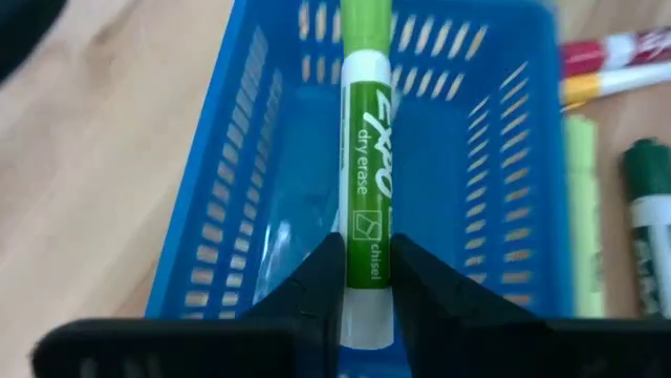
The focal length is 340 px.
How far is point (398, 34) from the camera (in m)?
0.141
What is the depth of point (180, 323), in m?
0.035
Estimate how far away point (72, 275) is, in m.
0.148
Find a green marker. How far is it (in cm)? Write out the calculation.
Pixel: (366, 167)
Endpoints: (341, 174), (390, 174)
Size in the image = 390 - 341 = 49 px
True size: about 1.5 cm
Depth = focal length * true size / size in the image = 340 * 1.5 / 49 = 10.4 cm
